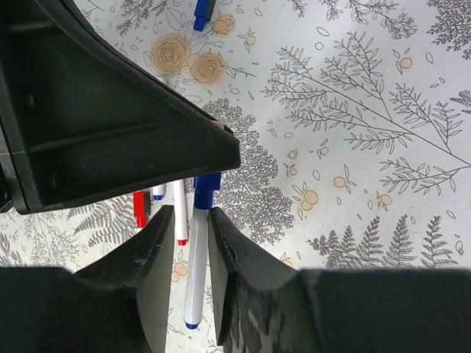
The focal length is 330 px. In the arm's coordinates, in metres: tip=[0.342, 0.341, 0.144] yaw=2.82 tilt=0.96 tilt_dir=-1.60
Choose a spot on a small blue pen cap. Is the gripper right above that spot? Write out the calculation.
Small blue pen cap: pixel (206, 1)
Going straight down, the gripper lands at: (255, 199)
Gap right in the image ~ -0.035 m
Gap up in the image ~ 0.166 m
Image right, in the arm's axes = (cos(yaw), sin(yaw)) = (cos(2.82), sin(2.82)) = (-0.949, 0.316)
Image up, in the arm's axes = (-sin(yaw), cos(yaw)) = (-0.316, -0.949)
Move = gap right * image right + gap up * image up = -0.035 * (-0.949, 0.316) + 0.166 * (-0.316, -0.949) = (-0.019, -0.169) m
New position = tip + move = (0.342, 0.341) + (-0.019, -0.169) = (0.323, 0.172) m
Length of the move = sqrt((-0.019)**2 + (-0.169)**2) = 0.170 m
Lined up (within 0.02 m)? 0.170 >= 0.02, so no
